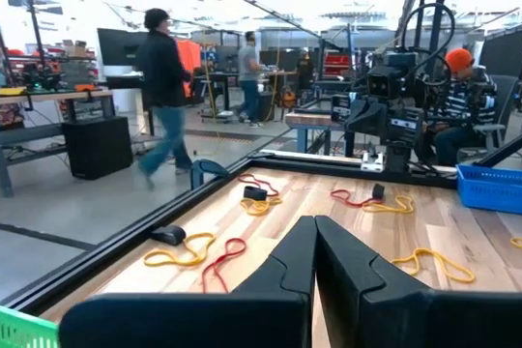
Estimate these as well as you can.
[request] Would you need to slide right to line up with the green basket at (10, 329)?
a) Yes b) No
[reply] b) No
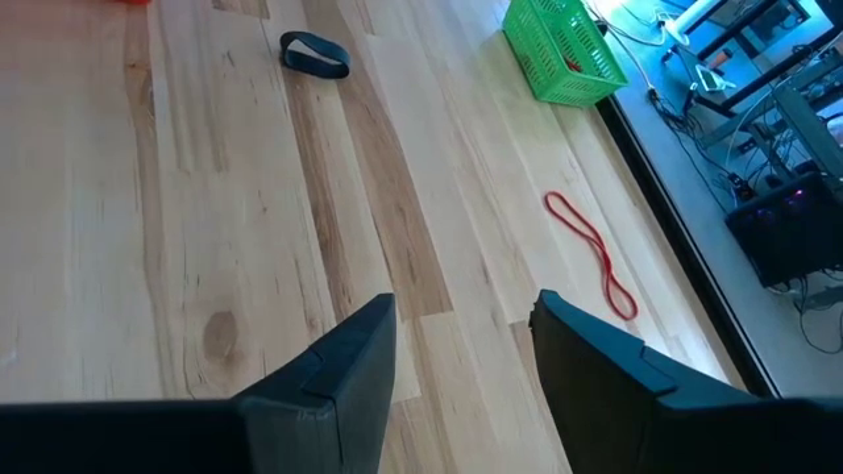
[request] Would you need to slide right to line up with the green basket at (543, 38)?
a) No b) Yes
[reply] b) Yes
